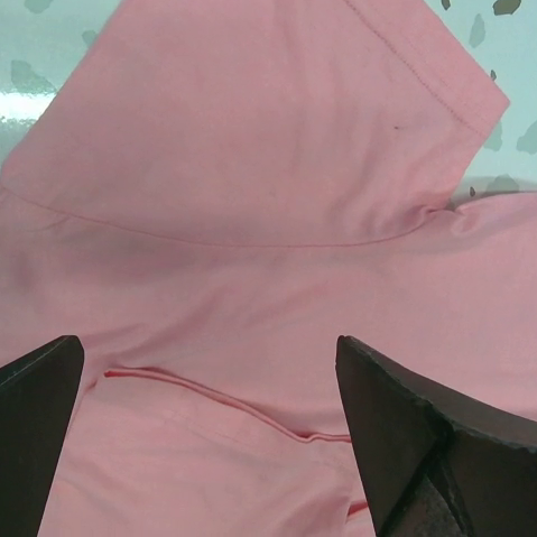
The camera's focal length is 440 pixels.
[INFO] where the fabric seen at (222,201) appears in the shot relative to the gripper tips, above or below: above
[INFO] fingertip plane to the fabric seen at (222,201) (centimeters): 8.5
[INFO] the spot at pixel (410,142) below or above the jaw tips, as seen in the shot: above
